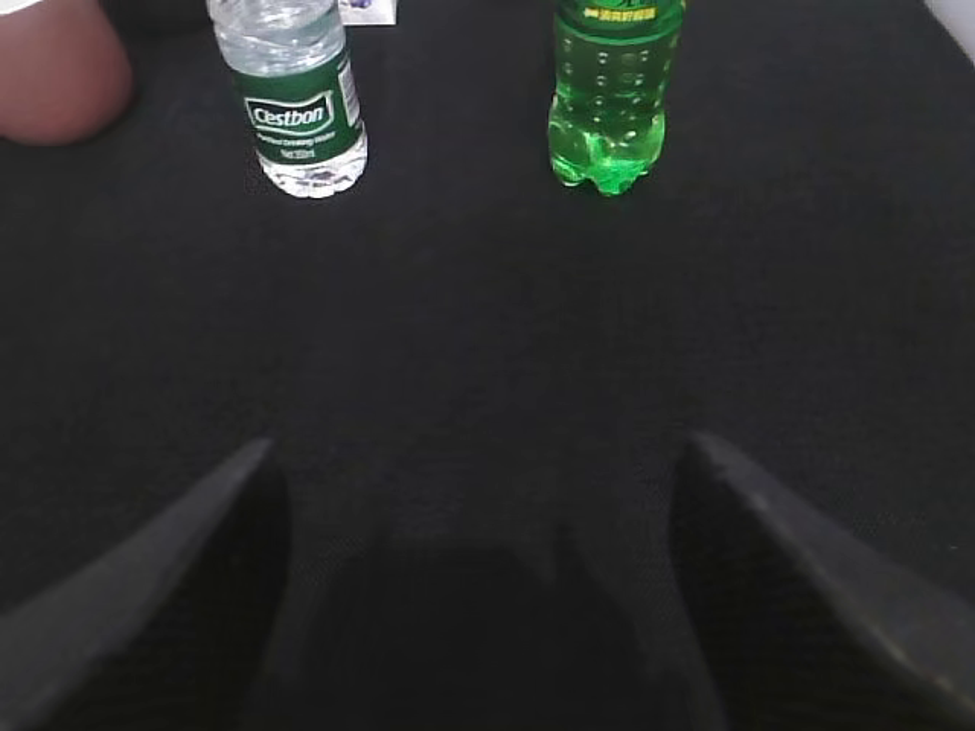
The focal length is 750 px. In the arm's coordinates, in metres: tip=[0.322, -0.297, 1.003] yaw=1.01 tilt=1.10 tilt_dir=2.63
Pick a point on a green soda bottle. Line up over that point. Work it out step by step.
Green soda bottle: at (614, 44)
Going straight down, the gripper lands at: (522, 719)
Offset right in the image ≈ 0.055 m
Offset up in the image ≈ 0.243 m
Image right, in the arm's axes = (cos(yaw), sin(yaw)) = (cos(1.01), sin(1.01)) = (0.532, 0.847)
Image up, in the arm's axes = (-sin(yaw), cos(yaw)) = (-0.847, 0.532)
Move = offset right × image right + offset up × image up = 0.055 × (0.532, 0.847) + 0.243 × (-0.847, 0.532) = (-0.177, 0.176) m
Target = tip + move = (0.322, -0.297) + (-0.177, 0.176) = (0.145, -0.121) m
Length of the move = √((-0.177)² + 0.176²) = 0.250 m
Lined up already (within 0.02 m)? 0.250 ≥ 0.02, so no
